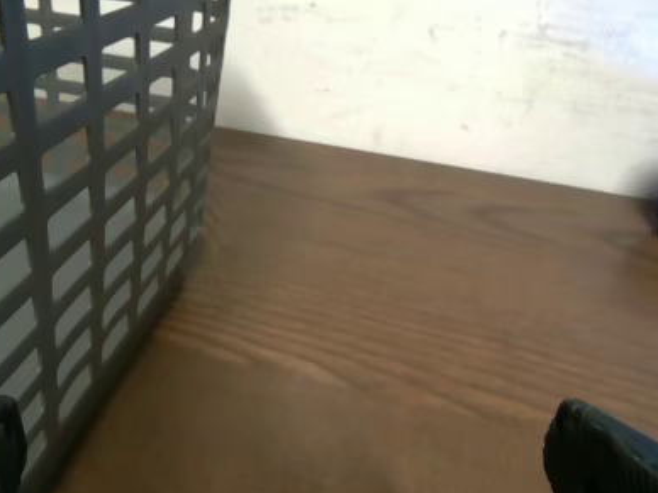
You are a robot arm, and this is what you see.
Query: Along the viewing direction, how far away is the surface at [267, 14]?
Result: 55.3 cm
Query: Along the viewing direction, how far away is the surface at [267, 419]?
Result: 29.4 cm
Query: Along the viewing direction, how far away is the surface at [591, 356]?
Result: 37.3 cm
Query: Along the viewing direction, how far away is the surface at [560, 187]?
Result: 58.6 cm
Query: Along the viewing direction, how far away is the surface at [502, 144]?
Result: 58.4 cm
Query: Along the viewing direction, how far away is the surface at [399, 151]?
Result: 60.4 cm
